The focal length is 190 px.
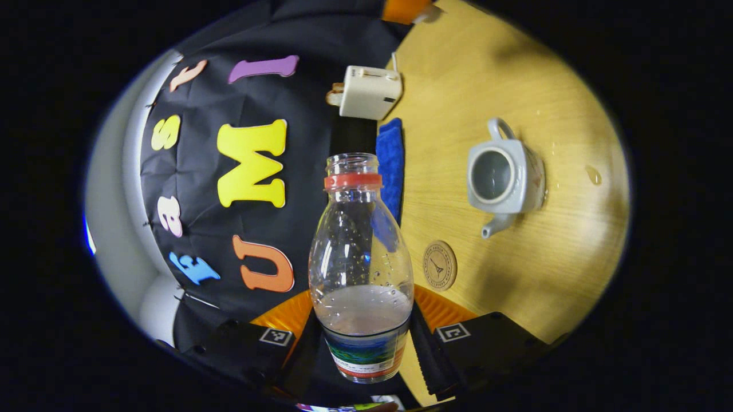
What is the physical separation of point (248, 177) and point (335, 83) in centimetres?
49.2

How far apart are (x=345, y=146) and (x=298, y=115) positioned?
21.2cm

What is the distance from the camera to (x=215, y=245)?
22.68 inches

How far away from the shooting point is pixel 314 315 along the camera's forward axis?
3.55 inches

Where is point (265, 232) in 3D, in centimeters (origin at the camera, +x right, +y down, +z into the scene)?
(-36.2, 9.9, 58.4)

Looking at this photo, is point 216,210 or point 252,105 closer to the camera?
point 252,105

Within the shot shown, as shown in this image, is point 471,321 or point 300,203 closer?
point 471,321

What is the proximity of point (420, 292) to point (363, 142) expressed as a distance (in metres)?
0.571

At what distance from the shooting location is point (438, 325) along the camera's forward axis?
0.073 m

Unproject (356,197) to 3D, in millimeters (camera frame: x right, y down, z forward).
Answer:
(-5, -6, 93)

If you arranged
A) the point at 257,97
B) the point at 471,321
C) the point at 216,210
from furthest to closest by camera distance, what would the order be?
the point at 216,210 > the point at 257,97 > the point at 471,321

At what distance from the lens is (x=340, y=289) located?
0.084 metres

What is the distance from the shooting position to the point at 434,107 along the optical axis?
0.255 metres

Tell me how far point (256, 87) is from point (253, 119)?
151 mm

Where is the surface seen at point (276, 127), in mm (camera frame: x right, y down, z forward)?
(-305, -313, 507)

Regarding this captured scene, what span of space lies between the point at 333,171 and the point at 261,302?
867 mm

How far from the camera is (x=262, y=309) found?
62.3 centimetres

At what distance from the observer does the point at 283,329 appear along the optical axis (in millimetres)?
69

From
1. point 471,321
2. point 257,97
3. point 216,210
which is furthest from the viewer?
point 216,210

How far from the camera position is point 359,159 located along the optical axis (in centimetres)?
9.4

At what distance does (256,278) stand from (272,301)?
0.462 ft

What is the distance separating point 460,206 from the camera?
214mm
